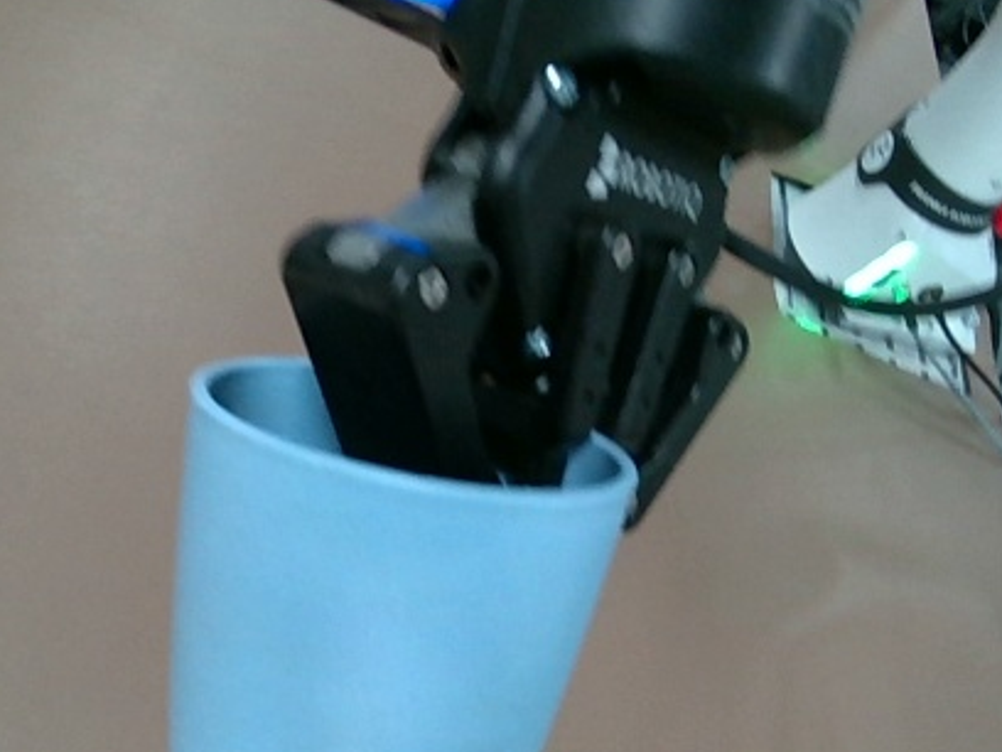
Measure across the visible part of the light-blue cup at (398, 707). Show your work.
Real size ~ 8.2 cm
Edge pixels: (173, 649), (542, 745)
Size in pixels = sqrt((542 - 173)**2 + (745 - 649)**2) = 381 px
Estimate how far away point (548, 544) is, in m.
0.177
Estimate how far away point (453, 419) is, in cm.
19.3
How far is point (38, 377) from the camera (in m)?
0.578
